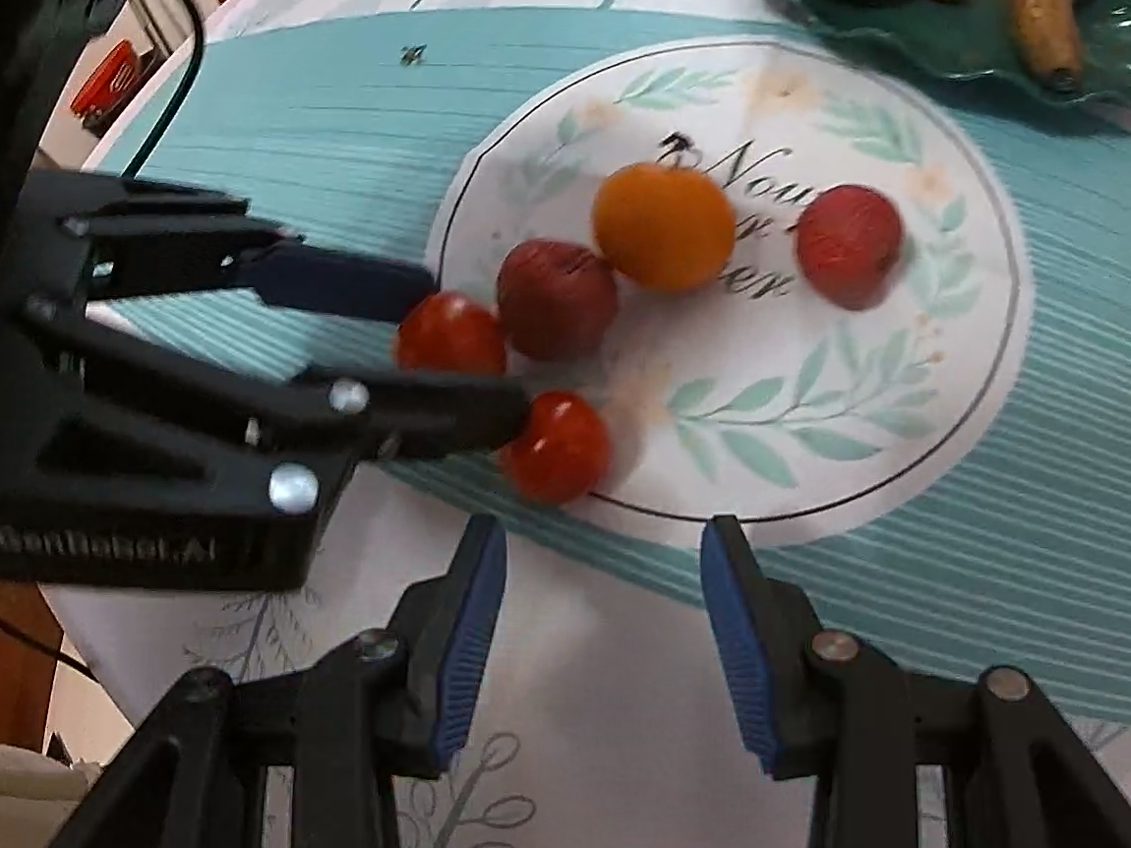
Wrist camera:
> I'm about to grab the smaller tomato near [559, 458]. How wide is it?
I'd say 2.2 centimetres.
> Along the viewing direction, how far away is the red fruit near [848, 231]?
Its depth is about 14.5 centimetres.
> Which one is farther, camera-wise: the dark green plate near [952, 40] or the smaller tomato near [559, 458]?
The more distant is the dark green plate.
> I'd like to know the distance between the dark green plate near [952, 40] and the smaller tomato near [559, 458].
Roughly 23.9 centimetres.
